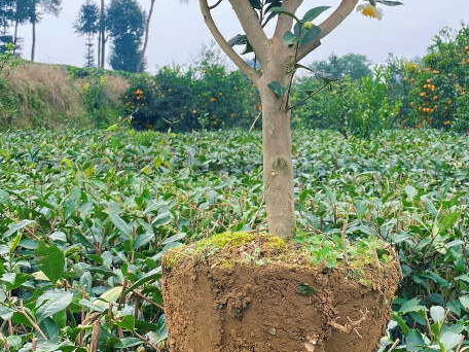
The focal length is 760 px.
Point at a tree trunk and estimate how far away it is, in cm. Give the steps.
Position in the image: (277, 162)
Edges: (268, 77), (285, 238)
Apparent size = sqrt((285 - 268)^2 + (238 - 77)^2) = 162 px
True size ≈ 22.8 cm
Depth = focal length * true size / apparent size = 760 * 22.8 / 162 = 107.0 cm
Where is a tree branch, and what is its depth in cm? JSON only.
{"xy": [220, 35], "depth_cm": 119.7}
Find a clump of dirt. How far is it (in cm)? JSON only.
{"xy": [269, 332], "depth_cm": 87.5}
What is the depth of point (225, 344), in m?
0.885
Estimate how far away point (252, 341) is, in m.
0.877
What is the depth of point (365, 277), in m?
0.911
